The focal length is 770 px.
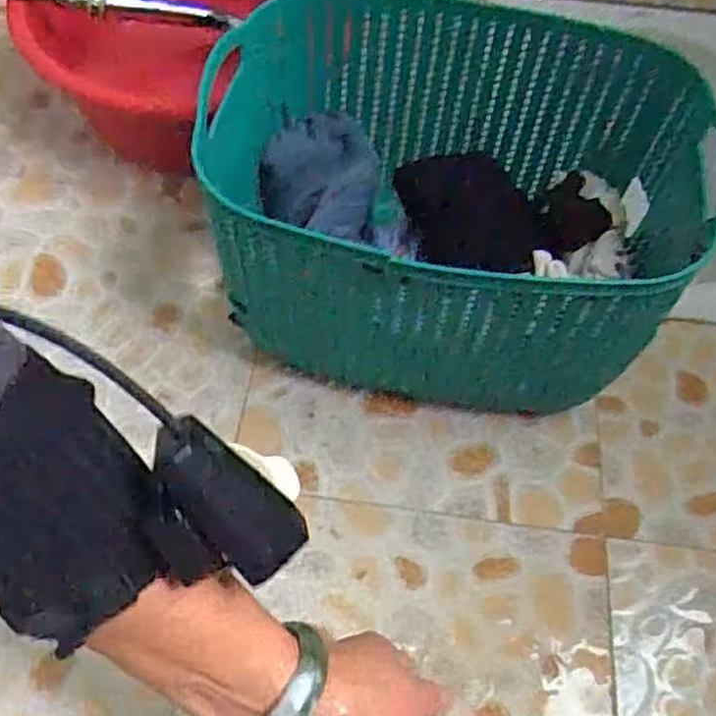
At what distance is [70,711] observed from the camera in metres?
0.509

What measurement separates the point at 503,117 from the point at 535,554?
1.280 ft

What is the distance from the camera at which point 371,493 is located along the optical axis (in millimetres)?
615

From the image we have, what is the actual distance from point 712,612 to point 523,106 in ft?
1.485

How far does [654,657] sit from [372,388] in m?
0.297

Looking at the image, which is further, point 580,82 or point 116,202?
point 116,202

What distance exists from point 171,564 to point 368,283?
0.285 m

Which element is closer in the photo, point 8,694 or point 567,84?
point 8,694

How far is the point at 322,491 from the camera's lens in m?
0.614

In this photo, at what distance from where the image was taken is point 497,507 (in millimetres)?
613

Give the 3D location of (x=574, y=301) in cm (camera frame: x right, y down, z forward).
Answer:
(13.9, -3.7, 49.5)

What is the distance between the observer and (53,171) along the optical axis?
0.794 meters

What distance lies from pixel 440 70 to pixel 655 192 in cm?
21.6

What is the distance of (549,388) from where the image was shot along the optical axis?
0.607m

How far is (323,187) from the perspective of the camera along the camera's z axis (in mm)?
694

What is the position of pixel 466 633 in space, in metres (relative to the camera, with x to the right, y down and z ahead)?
(0.078, 0.198, 0.551)

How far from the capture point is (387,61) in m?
0.673

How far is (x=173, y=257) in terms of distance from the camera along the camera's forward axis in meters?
0.741

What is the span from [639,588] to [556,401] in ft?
0.516

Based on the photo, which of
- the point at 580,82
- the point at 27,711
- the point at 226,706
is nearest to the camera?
the point at 226,706

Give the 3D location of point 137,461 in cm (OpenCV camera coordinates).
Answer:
(-8.3, 3.9, 29.0)

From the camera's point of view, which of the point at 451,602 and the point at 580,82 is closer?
the point at 451,602

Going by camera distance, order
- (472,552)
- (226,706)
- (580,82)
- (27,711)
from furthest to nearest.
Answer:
(580,82)
(472,552)
(27,711)
(226,706)
